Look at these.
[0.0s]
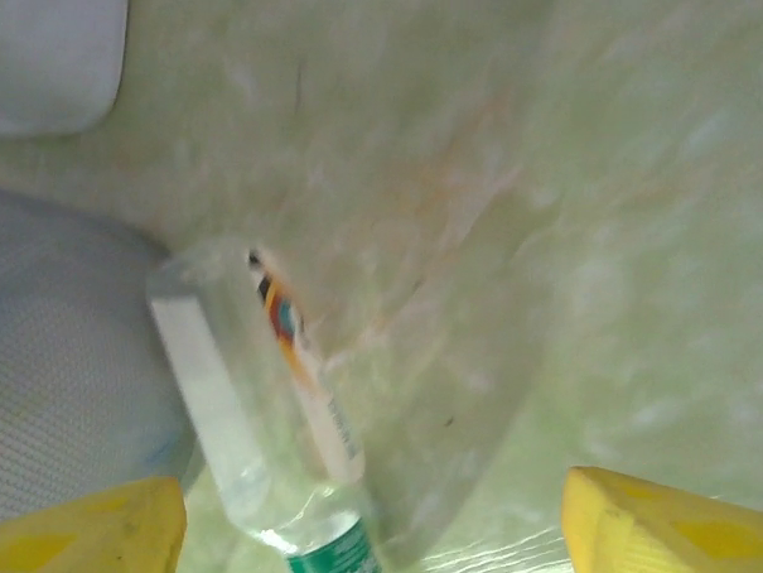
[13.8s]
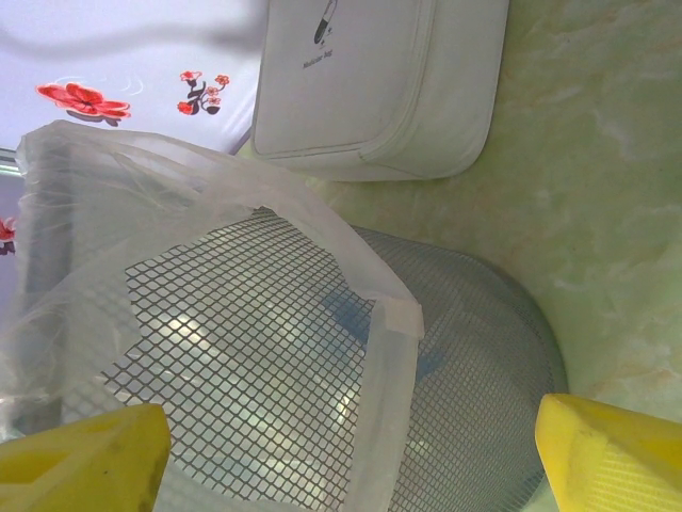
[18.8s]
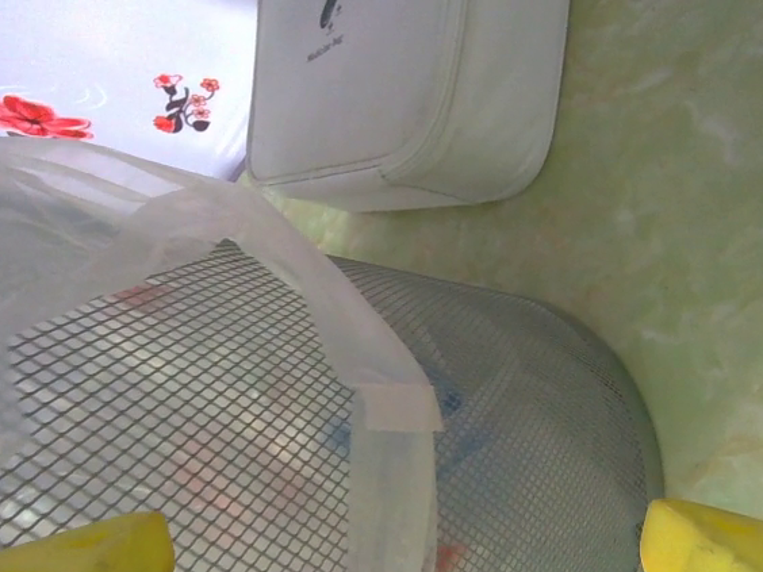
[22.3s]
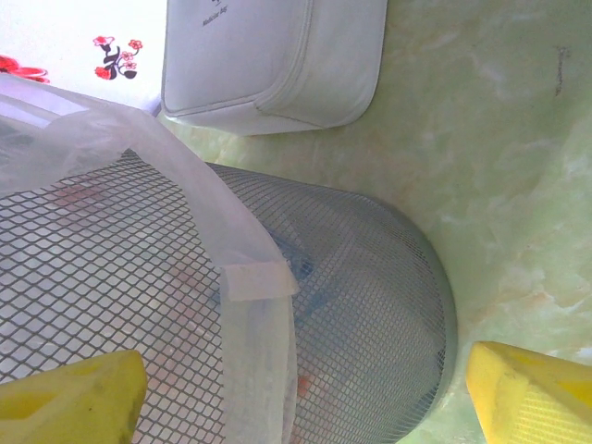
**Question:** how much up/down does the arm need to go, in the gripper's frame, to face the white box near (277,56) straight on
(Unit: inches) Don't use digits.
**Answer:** Up by three inches

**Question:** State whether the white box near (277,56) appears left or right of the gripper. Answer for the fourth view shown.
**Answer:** Left

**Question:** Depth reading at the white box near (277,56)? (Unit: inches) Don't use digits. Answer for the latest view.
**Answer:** Ten inches

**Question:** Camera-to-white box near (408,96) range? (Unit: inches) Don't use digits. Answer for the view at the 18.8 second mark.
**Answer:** Eleven inches

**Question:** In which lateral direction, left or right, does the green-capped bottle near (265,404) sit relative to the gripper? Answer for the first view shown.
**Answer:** Left

